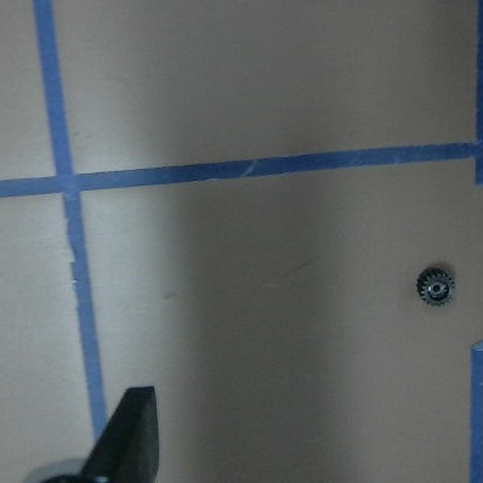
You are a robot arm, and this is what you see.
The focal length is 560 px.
What's the distance from the claw tips to the small black bearing gear at (436, 283)? -> 0.202 m
